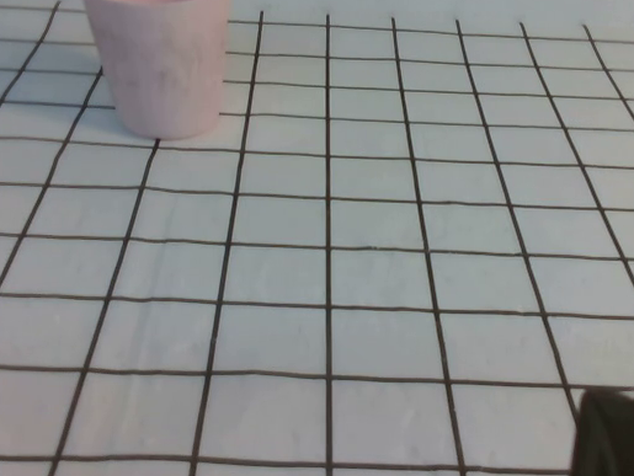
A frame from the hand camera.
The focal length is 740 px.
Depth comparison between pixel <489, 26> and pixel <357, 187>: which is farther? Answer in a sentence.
Seen from the camera, of pixel <489, 26> and pixel <357, 187> the further one is pixel <489, 26>.
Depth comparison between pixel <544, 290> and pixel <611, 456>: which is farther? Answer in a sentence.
Seen from the camera, of pixel <544, 290> and pixel <611, 456> the further one is pixel <544, 290>.
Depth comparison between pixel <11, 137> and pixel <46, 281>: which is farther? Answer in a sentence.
Seen from the camera, of pixel <11, 137> and pixel <46, 281> the further one is pixel <11, 137>.
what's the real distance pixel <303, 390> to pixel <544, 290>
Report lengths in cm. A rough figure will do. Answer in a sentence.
Going straight from pixel <303, 390> to pixel <544, 290> covers 12cm.
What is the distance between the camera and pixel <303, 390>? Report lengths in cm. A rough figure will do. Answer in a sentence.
In this image, the depth of pixel <303, 390> is roughly 27cm.
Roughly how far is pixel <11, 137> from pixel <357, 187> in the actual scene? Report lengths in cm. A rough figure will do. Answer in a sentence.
The direct distance between pixel <11, 137> and pixel <357, 187> works out to 17cm.
